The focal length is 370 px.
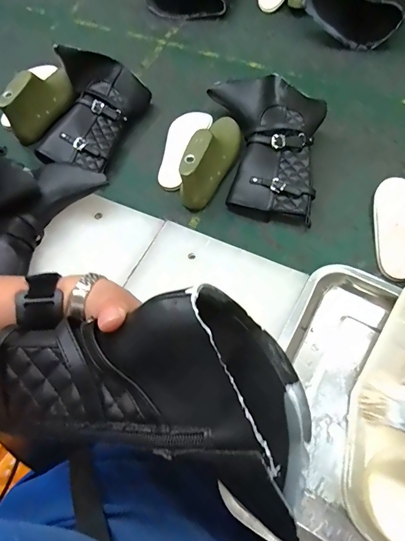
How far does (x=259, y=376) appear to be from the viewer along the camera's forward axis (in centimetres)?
26.2

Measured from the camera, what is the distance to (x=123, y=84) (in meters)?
0.653

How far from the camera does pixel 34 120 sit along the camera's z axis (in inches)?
25.15

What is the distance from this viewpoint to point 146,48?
0.768m

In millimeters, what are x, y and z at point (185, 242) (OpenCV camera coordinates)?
(-22, -37, 497)

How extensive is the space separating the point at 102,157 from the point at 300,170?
315 millimetres

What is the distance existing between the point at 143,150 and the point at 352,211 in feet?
1.165

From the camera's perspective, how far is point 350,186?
573 mm

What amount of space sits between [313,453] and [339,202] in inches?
13.99

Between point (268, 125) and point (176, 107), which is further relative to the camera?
point (176, 107)

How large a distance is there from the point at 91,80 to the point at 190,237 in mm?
364

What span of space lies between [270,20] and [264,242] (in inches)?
21.95

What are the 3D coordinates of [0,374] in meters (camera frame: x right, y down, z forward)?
(-0.143, 0.073, 0.263)

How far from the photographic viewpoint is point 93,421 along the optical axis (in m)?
0.223

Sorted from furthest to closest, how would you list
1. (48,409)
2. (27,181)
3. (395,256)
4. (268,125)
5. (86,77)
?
(86,77)
(268,125)
(395,256)
(27,181)
(48,409)

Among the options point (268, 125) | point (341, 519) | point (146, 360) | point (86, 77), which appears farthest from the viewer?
point (86, 77)

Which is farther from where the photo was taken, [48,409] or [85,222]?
[85,222]

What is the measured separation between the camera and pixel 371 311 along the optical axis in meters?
0.438

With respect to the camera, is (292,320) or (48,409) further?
(292,320)

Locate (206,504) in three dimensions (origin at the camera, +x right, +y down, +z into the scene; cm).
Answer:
(0.4, 23.9, 37.9)

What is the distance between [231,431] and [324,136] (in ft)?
1.883

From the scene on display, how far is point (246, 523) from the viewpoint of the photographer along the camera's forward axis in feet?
1.084

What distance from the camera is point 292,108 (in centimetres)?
57.0
